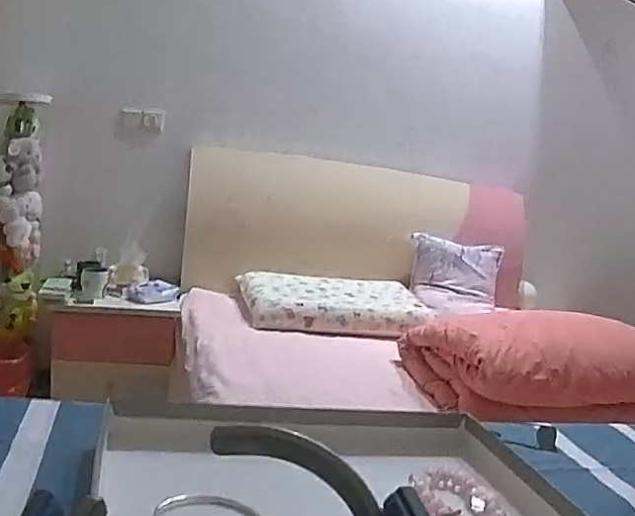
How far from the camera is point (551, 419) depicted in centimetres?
136.3

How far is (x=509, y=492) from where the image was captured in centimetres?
44.4

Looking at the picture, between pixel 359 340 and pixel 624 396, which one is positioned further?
pixel 359 340

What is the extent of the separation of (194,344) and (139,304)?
36.0 cm

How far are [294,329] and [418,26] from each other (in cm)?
142.9

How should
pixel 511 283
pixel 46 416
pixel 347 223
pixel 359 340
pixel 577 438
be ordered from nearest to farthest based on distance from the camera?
pixel 46 416, pixel 577 438, pixel 359 340, pixel 347 223, pixel 511 283

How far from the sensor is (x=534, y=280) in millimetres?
2764

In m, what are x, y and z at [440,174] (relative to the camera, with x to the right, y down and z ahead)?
(0.531, -0.363, 2.570)

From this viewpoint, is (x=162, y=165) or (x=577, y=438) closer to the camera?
(x=577, y=438)

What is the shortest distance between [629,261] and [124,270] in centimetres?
248.9

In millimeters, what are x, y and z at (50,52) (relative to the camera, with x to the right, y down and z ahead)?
(-982, -821, 2087)

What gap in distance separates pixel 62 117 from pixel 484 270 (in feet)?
5.838

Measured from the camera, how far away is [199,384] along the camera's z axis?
4.874ft

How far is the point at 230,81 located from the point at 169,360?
3.575 ft

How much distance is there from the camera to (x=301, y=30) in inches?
92.09

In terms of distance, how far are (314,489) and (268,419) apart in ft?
0.270

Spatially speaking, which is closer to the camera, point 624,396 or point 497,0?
point 624,396

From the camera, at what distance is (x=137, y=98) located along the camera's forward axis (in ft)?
7.229

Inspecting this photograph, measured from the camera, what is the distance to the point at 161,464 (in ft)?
1.381

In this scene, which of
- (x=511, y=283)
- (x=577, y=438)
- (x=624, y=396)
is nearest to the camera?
(x=577, y=438)

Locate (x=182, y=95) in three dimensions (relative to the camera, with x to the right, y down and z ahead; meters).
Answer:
(-0.500, -0.635, 2.251)

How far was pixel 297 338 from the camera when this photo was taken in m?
1.873

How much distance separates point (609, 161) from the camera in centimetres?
282.3
